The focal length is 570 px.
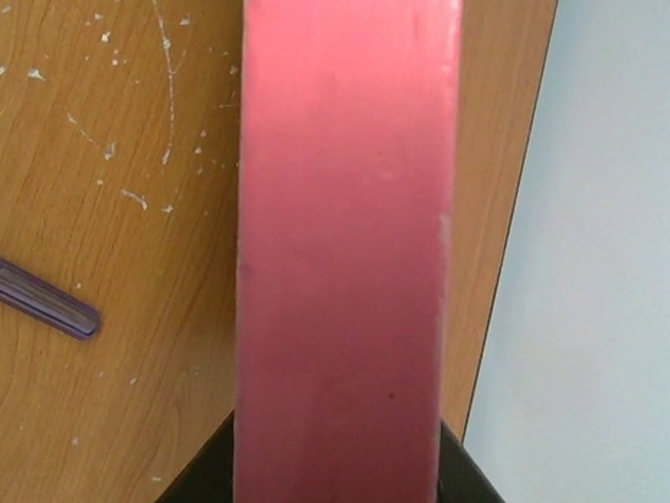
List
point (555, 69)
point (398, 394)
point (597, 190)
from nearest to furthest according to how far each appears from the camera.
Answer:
point (398, 394)
point (597, 190)
point (555, 69)

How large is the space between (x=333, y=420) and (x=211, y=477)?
0.63 inches

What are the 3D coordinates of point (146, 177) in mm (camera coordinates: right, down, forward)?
(-122, -48, 360)

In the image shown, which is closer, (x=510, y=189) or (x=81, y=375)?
(x=81, y=375)

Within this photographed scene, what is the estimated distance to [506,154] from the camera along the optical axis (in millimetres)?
661

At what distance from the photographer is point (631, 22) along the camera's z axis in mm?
665

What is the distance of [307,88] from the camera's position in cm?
5.5

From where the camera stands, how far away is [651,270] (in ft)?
1.951

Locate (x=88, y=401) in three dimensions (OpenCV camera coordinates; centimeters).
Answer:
(-15.4, 9.4, 35.2)

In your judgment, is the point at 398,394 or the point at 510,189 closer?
the point at 398,394

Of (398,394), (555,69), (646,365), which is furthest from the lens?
(555,69)

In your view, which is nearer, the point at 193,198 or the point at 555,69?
the point at 193,198

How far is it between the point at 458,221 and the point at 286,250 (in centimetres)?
57.1

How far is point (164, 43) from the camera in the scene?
357 millimetres

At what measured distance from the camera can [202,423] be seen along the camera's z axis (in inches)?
16.28

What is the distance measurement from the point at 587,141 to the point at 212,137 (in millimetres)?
481

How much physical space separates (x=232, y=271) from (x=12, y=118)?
176 millimetres

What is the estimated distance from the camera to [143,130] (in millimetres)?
355

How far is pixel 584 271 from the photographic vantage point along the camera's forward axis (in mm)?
643

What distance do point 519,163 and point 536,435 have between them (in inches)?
12.47

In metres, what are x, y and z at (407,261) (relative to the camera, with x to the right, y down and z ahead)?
(0.007, 0.001, 0.058)

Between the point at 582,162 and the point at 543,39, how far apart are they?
0.163m

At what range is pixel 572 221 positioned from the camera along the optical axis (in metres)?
0.664
